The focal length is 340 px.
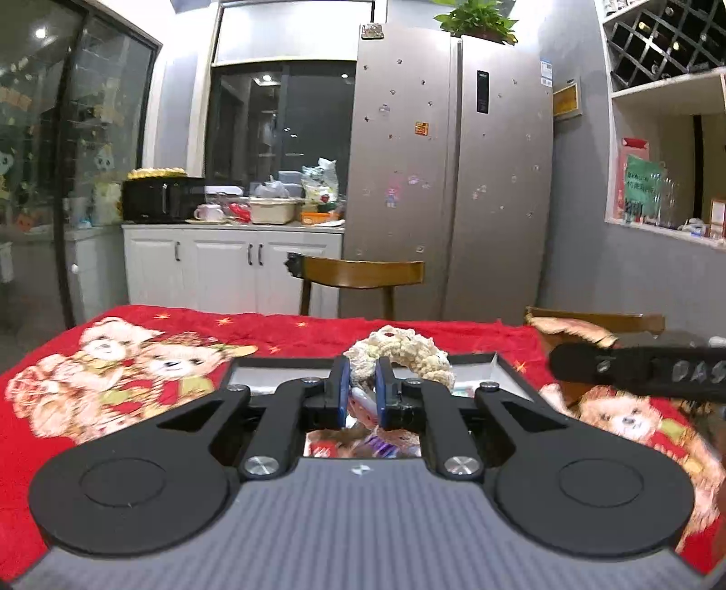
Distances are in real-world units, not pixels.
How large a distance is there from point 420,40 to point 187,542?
5.143 feet

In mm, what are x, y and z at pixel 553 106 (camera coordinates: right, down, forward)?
(937, -879, 1315)

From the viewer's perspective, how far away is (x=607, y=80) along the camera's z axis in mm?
904

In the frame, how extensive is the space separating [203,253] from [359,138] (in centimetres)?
104.3

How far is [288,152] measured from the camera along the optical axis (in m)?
2.028

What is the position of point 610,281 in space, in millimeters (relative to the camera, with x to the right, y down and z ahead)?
(926, -15, 1032)

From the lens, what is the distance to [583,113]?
1109 mm

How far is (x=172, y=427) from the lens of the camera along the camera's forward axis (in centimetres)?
7.1

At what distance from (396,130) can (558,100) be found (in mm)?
862

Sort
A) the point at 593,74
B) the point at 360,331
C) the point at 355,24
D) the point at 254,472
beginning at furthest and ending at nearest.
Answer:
1. the point at 355,24
2. the point at 593,74
3. the point at 360,331
4. the point at 254,472

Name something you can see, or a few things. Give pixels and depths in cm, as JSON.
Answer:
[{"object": "red teddy-bear tablecloth", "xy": [136, 363], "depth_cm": 36.9}, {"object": "black-rimmed white box", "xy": [506, 368], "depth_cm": 37.2}, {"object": "steel fridge", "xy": [454, 182], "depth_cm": 131.7}, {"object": "cream knitted scrunchie", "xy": [404, 352], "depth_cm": 16.9}]

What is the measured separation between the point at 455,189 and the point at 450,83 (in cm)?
46.3

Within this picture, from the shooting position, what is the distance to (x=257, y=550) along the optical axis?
0.122ft

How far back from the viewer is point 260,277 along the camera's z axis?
1.747 metres

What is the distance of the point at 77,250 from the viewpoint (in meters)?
1.405

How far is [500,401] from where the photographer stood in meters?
0.087

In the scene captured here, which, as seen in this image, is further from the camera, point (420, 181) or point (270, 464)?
point (420, 181)

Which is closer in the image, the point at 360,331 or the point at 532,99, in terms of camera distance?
the point at 360,331
